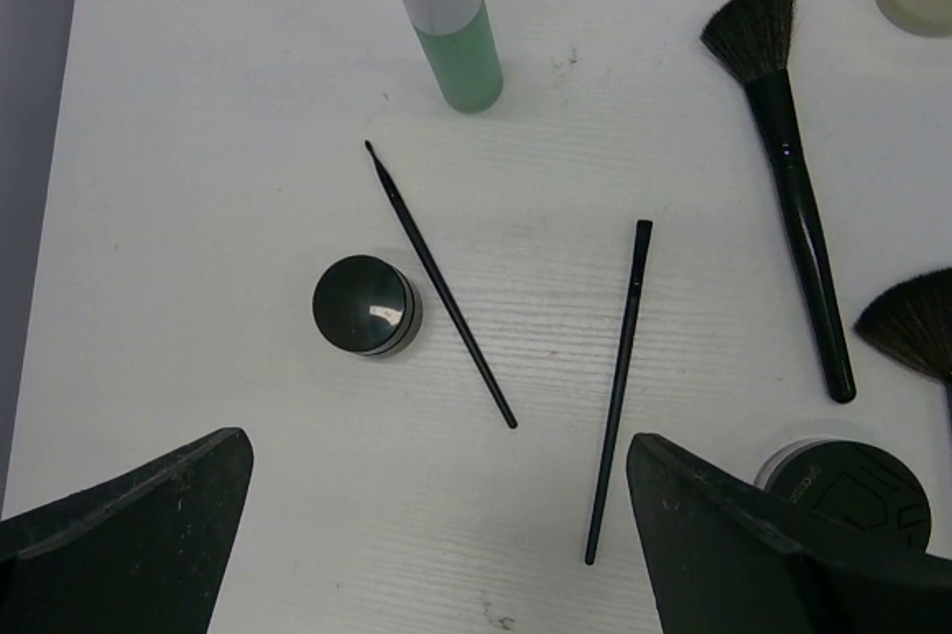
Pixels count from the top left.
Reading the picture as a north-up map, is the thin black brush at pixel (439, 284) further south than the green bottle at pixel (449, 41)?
yes
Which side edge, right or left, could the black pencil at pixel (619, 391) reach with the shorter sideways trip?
right
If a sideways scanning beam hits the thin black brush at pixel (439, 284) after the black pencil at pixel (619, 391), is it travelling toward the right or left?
left
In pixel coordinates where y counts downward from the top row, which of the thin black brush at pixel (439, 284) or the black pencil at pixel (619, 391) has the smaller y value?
the thin black brush
